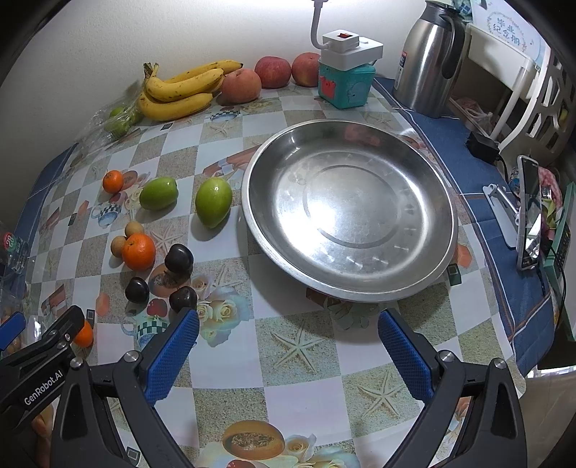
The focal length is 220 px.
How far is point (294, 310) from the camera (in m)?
0.191
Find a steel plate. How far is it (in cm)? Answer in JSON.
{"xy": [437, 187], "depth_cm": 21.5}
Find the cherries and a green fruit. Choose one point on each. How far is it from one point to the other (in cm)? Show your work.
Cherries: pixel (179, 257), depth ≈ 19.4 cm
Green fruit: pixel (213, 202), depth ≈ 20.6 cm
Difference in the image plane ≈ 6.3 cm
Depth difference = 20.6 − 19.4 = 1.2 cm
Straight-line distance = √(difference in the image plane² + depth difference²) = √(6.3² + 1.2²) = 6.4 cm
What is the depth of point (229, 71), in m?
0.323
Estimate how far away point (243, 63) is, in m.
0.357
